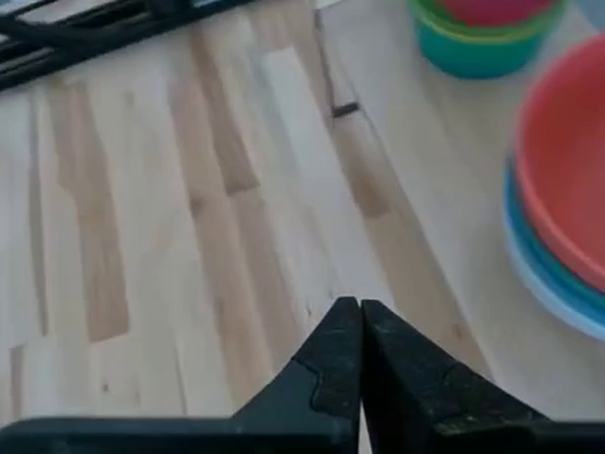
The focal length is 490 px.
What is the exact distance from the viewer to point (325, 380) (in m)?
0.07

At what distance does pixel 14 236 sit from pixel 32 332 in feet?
0.43

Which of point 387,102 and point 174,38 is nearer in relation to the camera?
point 387,102

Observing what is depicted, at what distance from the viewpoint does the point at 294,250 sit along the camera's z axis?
524 millimetres

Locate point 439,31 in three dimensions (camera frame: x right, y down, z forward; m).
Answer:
(0.102, -0.146, 0.365)

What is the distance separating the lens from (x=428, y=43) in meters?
0.39

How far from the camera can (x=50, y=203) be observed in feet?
2.00

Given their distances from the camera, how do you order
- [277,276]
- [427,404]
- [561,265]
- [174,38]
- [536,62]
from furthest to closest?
[174,38] → [277,276] → [536,62] → [561,265] → [427,404]

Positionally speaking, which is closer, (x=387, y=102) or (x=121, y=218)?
(x=387, y=102)

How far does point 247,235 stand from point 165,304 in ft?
0.37

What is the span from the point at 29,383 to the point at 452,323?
0.43 metres

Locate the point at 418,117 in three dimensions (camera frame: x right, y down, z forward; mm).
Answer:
(92, -87, 391)

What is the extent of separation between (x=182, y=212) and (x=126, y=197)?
78mm

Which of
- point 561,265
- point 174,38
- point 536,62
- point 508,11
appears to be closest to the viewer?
point 561,265

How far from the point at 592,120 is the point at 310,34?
18.47 inches

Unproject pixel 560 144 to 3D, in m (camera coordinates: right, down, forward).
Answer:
(0.139, -0.044, 0.261)

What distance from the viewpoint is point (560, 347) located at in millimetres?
365

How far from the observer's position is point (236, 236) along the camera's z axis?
543 millimetres

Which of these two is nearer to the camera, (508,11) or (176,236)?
(508,11)

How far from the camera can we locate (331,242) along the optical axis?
0.52 meters

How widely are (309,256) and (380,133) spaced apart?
0.569 feet

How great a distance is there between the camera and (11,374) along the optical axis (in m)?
0.52

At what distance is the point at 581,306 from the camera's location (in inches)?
9.18
